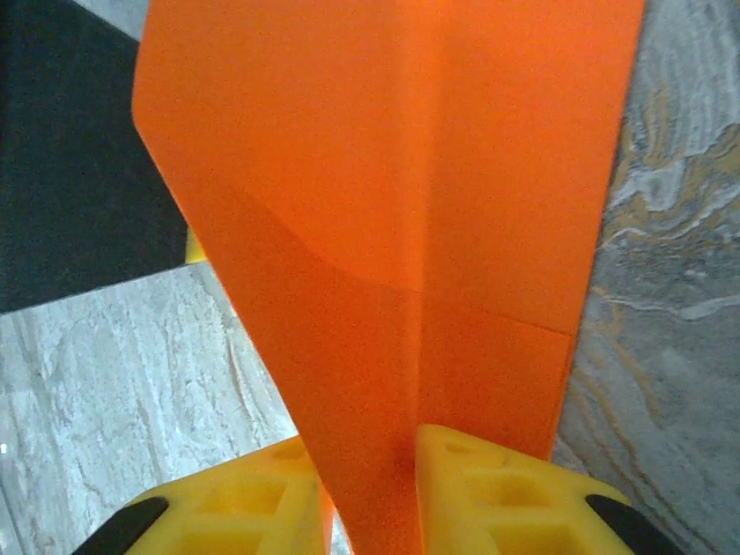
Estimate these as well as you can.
**Question:** Estimate the extra distance from the camera to pixel 103,354 compared with pixel 219,496.
A) 0.117 meters
B) 0.238 meters
C) 0.484 meters
D) 0.984 meters
**Answer:** A

**Question:** If I'm looking through this camera, how far away is pixel 437,204?
A) 0.426 meters
B) 0.094 meters
C) 0.908 meters
D) 0.200 meters
**Answer:** B

**Question:** From this vantage point, how far off is pixel 583,242?
A) 0.313 meters
B) 0.083 meters
C) 0.129 meters
D) 0.201 meters
**Answer:** B

**Question:** Pixel 217,208 from pixel 193,142, distance? [m]
**Answer:** 0.013 meters

